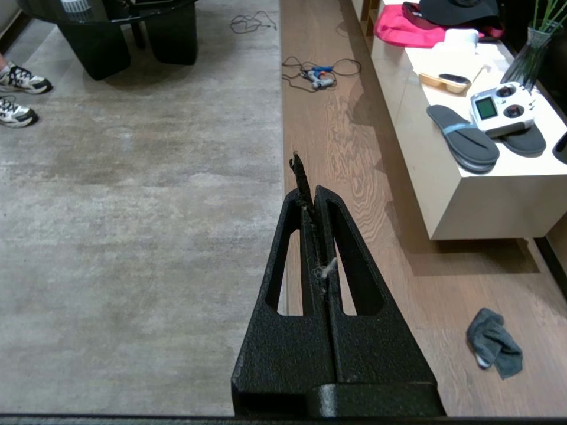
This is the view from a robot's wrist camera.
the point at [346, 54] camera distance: 86.9 in.
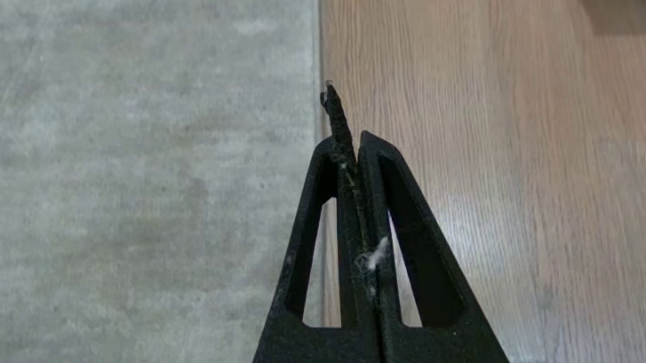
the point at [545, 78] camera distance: 34.4 in.
